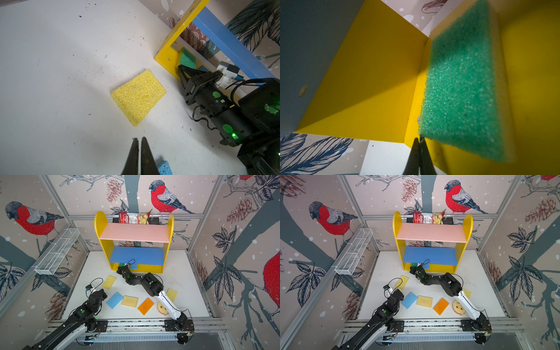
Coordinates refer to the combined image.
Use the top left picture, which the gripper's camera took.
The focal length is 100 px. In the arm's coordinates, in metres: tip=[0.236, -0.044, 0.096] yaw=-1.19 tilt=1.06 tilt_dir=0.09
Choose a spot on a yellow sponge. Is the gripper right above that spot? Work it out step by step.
Yellow sponge: pixel (138, 96)
Spot straight below the gripper: (113, 144)
Error right in the image: about 0.040 m
Error up in the image: about 0.082 m
Image right, in the arm's axes = (cos(yaw), sin(yaw)) = (cos(-1.19), sin(-1.19)) = (0.372, -0.928)
Image up, in the arm's axes = (-sin(yaw), cos(yaw)) = (0.928, 0.372)
Move = error right * image right + error up * image up = 0.040 * (0.372, -0.928) + 0.082 * (0.928, 0.372) = (0.091, -0.007) m
Goal = tip + move = (0.236, -0.044) + (0.091, -0.007) = (0.327, -0.051) m
Length of the move = sqrt(0.091^2 + (-0.007)^2) = 0.091 m
Lined up (within 0.02 m)? 0.091 >= 0.02, so no
